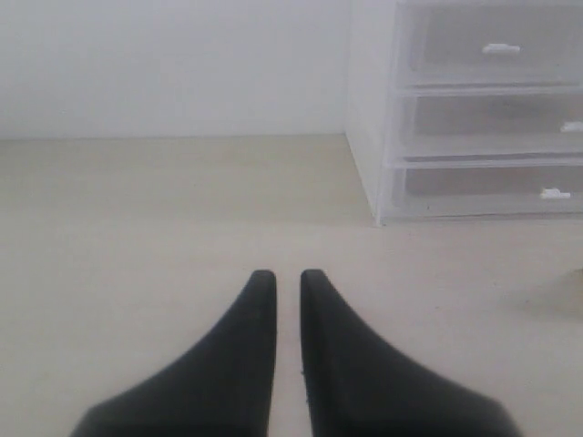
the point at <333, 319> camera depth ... 9 cm
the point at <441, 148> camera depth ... 44 cm
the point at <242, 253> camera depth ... 43 cm
